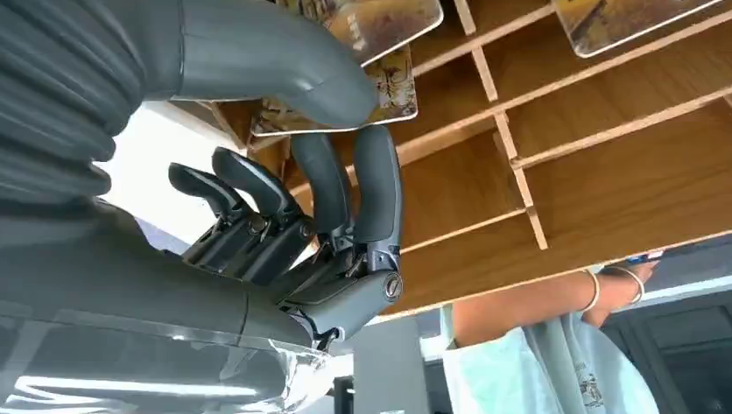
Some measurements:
* **point (144,149) / the box near (608,172) distance:** 278 millimeters.
* **depth to the box near (608,172):** 185 millimeters.
* **point (416,228) distance from lens:** 193 millimeters.
* **point (656,140) depth value:** 181 millimeters.
* **point (144,149) camera range:** 255 millimeters.
* **point (355,36) camera depth:** 124 millimeters.
* **closer to camera (point (389,350) vs point (441,218)):** Point (441,218).
